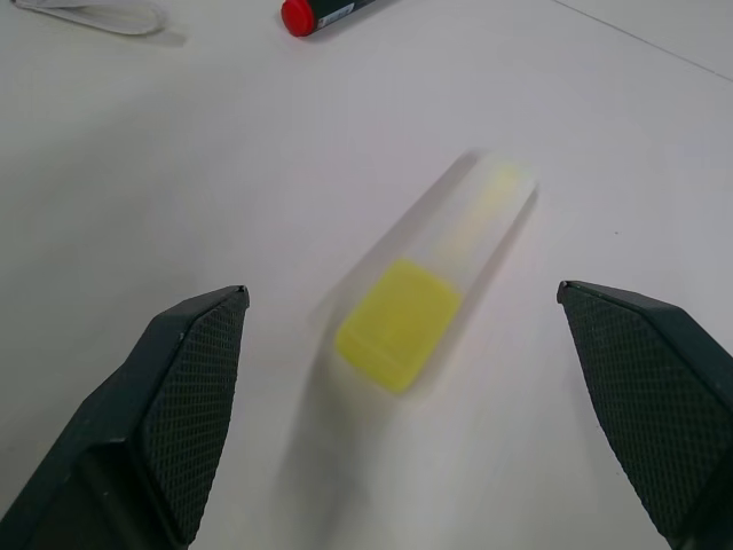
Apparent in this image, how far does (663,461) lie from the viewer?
6.9 cm

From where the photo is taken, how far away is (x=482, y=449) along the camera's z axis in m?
0.12

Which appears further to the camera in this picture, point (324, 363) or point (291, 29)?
point (291, 29)

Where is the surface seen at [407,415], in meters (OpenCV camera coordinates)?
(0.012, 0.038, 0.122)

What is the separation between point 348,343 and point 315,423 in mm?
22

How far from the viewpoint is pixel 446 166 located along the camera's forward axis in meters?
0.17

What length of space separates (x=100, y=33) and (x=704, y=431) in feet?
0.77

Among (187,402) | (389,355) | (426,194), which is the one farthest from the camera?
(426,194)

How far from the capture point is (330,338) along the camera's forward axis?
13.0 cm

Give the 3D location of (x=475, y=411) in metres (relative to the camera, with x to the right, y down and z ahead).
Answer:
(0.032, 0.038, 0.124)

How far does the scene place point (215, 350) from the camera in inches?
3.22

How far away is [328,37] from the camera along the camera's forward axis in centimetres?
21.3

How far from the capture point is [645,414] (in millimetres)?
73

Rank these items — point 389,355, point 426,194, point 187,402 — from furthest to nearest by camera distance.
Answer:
point 426,194 → point 389,355 → point 187,402

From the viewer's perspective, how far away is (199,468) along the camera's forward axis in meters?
0.07

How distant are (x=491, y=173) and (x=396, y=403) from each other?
0.318ft

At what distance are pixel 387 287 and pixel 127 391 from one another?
0.08 m

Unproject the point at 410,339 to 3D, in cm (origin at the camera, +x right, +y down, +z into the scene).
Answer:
(1.3, 1.7, 12.2)

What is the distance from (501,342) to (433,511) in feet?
0.17

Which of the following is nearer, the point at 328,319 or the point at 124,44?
the point at 328,319

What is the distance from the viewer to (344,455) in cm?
11.3

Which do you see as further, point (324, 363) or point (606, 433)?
point (324, 363)

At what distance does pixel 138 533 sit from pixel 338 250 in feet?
0.33
